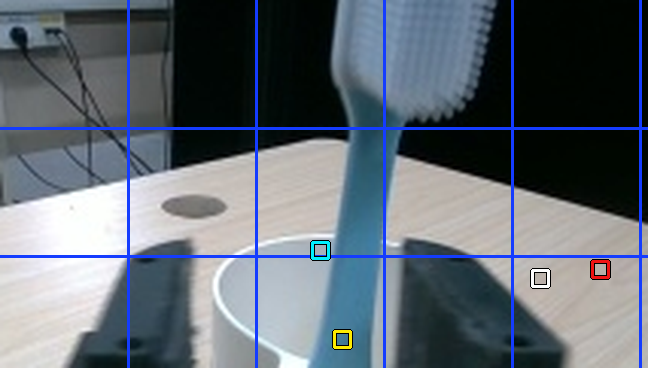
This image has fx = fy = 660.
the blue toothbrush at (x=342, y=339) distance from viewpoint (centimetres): 8
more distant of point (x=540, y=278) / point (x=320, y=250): point (x=540, y=278)
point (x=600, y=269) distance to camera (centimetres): 44
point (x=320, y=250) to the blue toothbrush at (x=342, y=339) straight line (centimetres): 13
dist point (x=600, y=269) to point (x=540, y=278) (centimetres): 5
